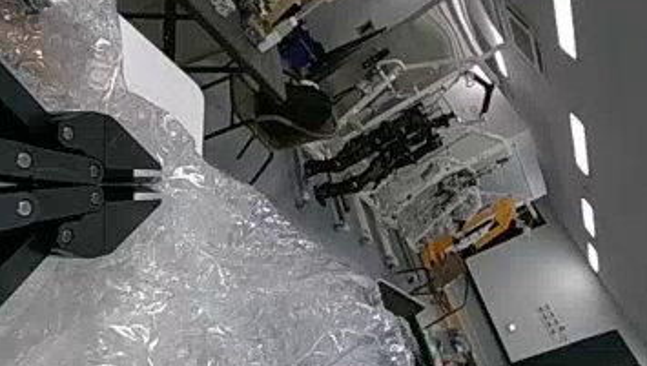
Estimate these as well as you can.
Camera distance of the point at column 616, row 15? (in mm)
2988 mm
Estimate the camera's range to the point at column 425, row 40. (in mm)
4916 mm
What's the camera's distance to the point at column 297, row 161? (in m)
3.572 m
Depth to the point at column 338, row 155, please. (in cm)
328.7 cm
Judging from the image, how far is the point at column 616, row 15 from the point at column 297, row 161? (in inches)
107.8 in
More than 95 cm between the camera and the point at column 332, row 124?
yes
